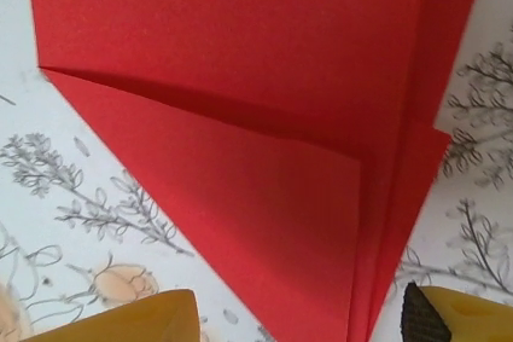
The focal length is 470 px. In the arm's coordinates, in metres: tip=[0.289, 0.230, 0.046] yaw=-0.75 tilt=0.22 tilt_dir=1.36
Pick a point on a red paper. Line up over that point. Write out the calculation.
Red paper: pixel (252, 3)
Where the gripper would land: (311, 259)
Gap right in the picture ≈ -0.011 m
Gap up in the picture ≈ 0.059 m
Picture right, in the arm's axes = (cos(yaw), sin(yaw)) = (cos(-0.75), sin(-0.75)) = (0.732, -0.682)
Picture up, in the arm's axes = (-sin(yaw), cos(yaw)) = (0.682, 0.732)
Move = gap right × picture right + gap up × picture up = -0.011 × (0.732, -0.682) + 0.059 × (0.682, 0.732) = (0.032, 0.051) m
Goal = tip + move = (0.289, 0.230) + (0.032, 0.051) = (0.321, 0.281) m
Distance to move = √(0.032² + 0.051²) = 0.060 m
Already lined up (within 0.02 m)? 0.060 ≥ 0.02, so no
